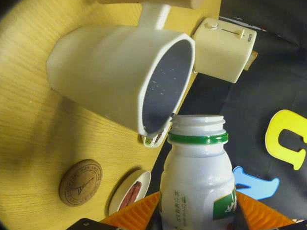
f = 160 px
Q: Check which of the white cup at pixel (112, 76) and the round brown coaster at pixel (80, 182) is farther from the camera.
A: round brown coaster
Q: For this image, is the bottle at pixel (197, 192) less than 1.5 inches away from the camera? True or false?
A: false
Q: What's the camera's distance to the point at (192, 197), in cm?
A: 8.0
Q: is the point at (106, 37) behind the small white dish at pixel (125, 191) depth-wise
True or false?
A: false
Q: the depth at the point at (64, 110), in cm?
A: 15.5
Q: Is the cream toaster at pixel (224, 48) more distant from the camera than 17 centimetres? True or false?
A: true
